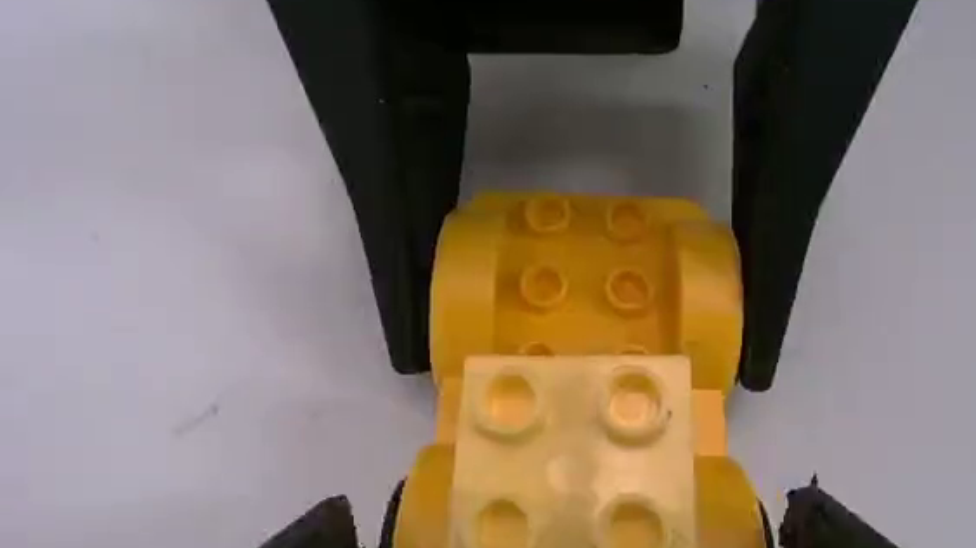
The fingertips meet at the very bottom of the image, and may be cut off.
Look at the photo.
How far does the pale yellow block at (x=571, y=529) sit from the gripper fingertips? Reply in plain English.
Right now, the pale yellow block at (x=571, y=529) is 4 mm from the gripper tips.
